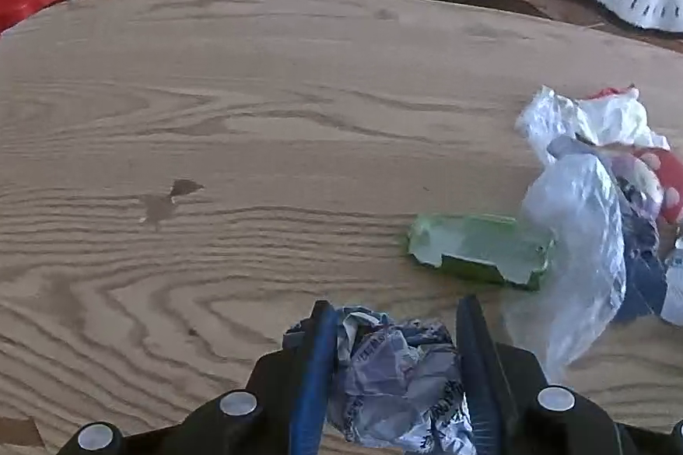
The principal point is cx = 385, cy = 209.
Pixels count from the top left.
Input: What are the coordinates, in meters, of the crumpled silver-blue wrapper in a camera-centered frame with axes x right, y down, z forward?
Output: (0.003, 0.048, 0.105)
